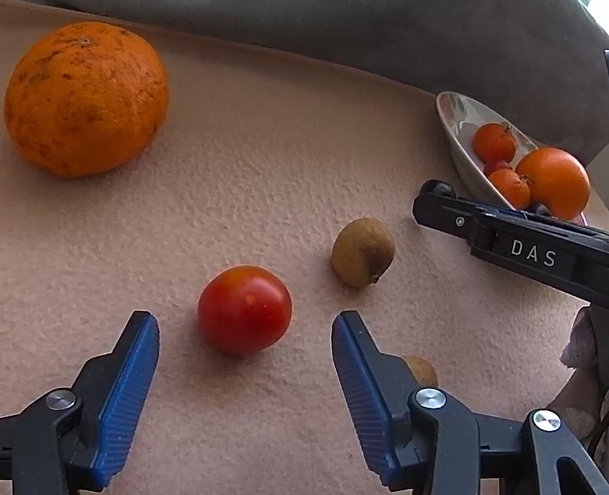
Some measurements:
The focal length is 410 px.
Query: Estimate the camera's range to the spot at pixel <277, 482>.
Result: approx. 11.5 cm
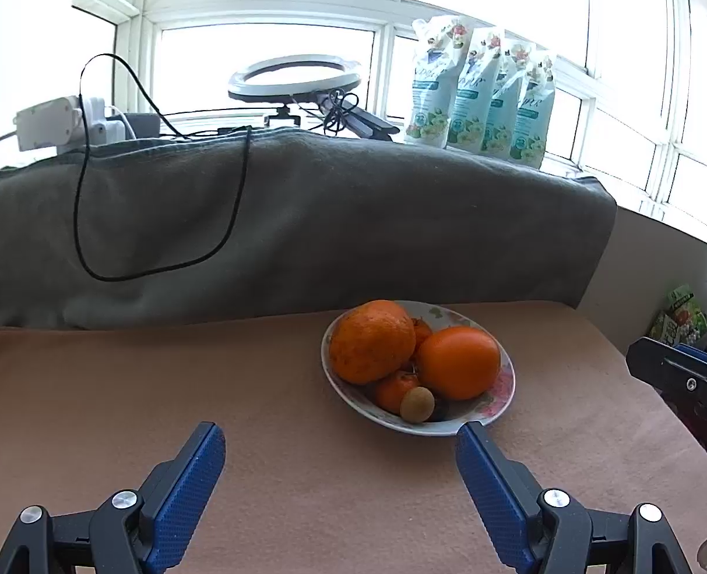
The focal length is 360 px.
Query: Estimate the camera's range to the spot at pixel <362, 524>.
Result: approx. 19.5 cm
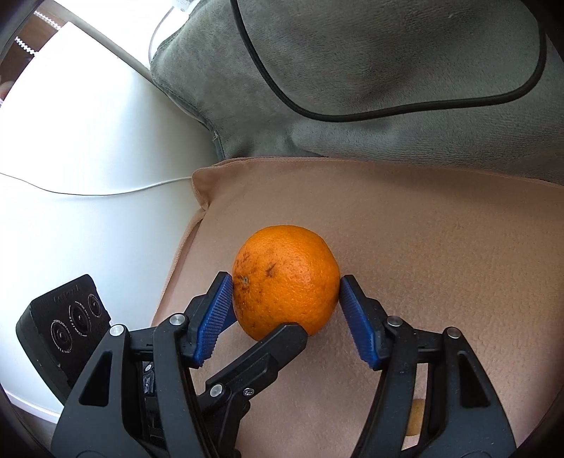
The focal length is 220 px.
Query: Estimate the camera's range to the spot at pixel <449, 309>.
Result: approx. 9.9 cm
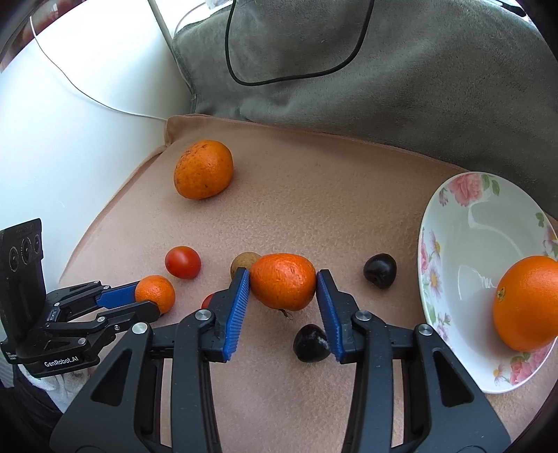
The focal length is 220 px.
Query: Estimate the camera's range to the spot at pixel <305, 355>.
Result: approx. 10.9 cm
